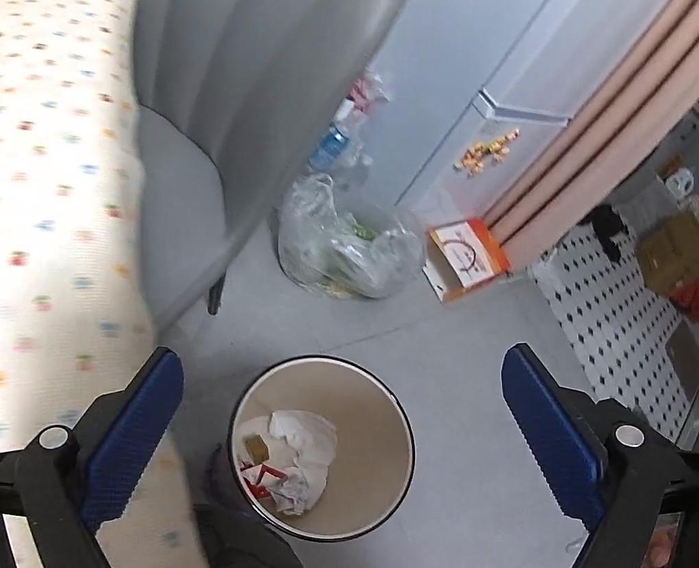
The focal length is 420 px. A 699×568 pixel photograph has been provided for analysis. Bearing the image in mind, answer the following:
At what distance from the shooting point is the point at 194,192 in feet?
1.841

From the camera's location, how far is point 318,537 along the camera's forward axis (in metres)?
0.423

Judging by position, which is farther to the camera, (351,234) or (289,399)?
(351,234)

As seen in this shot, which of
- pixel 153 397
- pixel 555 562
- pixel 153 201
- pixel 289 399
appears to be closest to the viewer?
pixel 153 397

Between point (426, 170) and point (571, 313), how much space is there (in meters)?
0.989

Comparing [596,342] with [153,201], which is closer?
[153,201]

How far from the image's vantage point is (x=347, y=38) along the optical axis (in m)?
0.376

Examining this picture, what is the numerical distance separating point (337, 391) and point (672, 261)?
2349 millimetres

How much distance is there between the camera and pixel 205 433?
0.810m

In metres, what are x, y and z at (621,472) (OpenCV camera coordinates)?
(0.051, 0.038, 0.063)

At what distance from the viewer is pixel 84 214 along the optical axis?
16.7 centimetres

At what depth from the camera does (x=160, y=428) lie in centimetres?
9.6

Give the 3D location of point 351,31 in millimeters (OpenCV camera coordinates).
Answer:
(3, -253, 373)

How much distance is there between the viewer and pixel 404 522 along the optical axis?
0.894 m

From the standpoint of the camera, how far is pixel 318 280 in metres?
1.071

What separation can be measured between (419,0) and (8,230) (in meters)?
1.034

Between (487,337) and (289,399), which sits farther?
(487,337)

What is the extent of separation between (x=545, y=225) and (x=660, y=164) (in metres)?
1.728

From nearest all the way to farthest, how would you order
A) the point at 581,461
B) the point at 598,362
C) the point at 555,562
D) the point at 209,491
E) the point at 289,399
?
the point at 581,461 → the point at 289,399 → the point at 209,491 → the point at 555,562 → the point at 598,362

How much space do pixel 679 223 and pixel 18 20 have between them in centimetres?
291.1

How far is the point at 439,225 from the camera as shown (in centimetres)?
127.4

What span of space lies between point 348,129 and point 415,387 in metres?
0.682

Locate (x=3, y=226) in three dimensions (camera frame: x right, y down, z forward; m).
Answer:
(-0.156, -0.021, 0.143)
